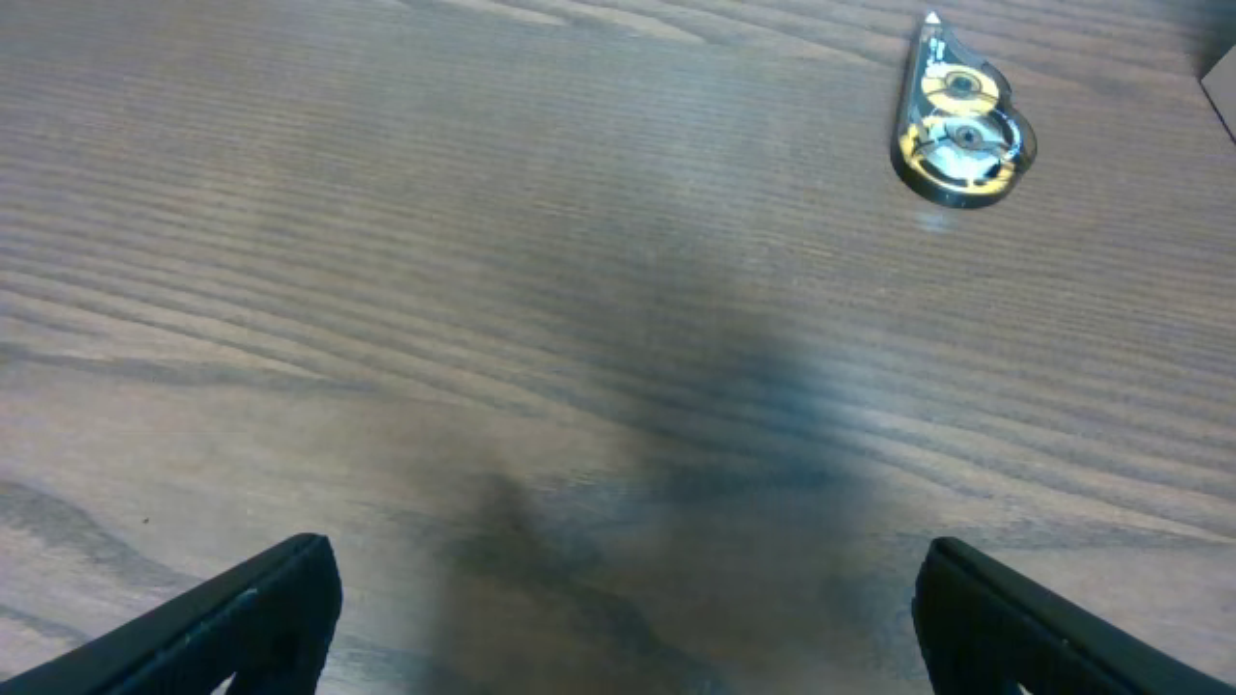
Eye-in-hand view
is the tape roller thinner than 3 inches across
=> Yep
